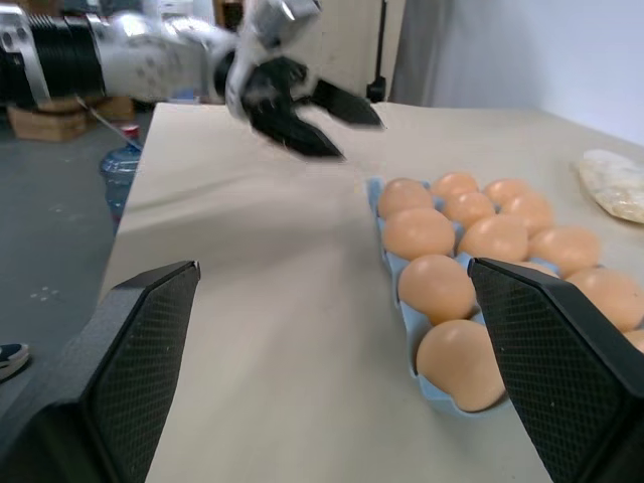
[request] What distance is the spot at pixel 524,383 from the camera at in inches? No need to be exact. Number only.
[reply] 3
[request] Any idea how far the spot at pixel 592,370 is from the spot at pixel 319,225 in inches? No need to be exact. Number only.
[reply] 12
[request] Camera-to-spot at pixel 125,59 range in inches? No need to be exact. Number only.
[reply] 12
[request] How far away from the viewer does the spot at pixel 158,343 sit in inches? No need to be exact. Number only.
[reply] 3
[request] The spot at pixel 319,225 or the spot at pixel 592,370, which one's closer?
[reply] spot at pixel 592,370
